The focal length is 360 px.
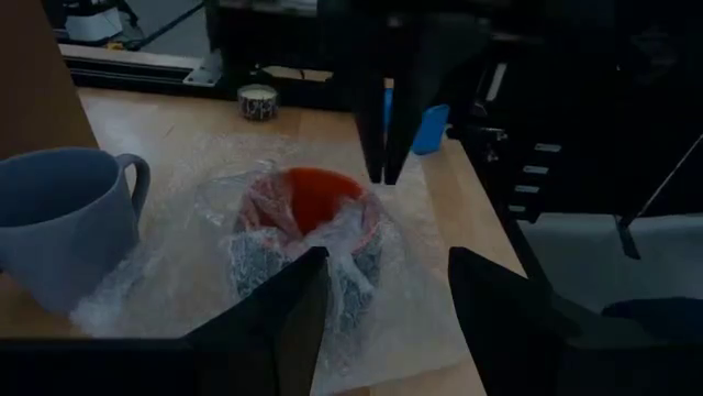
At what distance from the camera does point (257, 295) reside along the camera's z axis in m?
0.072

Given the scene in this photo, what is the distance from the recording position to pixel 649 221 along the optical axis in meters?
1.723

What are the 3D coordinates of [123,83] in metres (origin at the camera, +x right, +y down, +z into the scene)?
(-0.372, -0.191, 0.568)

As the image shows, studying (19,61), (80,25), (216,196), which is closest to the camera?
(216,196)

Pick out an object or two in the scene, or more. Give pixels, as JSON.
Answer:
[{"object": "mug", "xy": [313, 238]}]

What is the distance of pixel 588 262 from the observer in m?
1.465

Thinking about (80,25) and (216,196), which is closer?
(216,196)

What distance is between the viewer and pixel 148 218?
0.348 m

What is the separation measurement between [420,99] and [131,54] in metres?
0.717

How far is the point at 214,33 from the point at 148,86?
0.141m

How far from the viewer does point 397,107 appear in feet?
0.572

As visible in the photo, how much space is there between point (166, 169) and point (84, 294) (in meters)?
0.194

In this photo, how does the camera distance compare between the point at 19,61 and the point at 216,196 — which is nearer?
the point at 216,196

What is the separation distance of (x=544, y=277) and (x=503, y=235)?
6.2cm

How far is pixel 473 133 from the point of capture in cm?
60.4

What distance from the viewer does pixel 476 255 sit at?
0.326ft

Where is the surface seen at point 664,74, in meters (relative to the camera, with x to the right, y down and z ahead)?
(0.470, -0.193, 0.534)

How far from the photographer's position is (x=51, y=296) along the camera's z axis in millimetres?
243
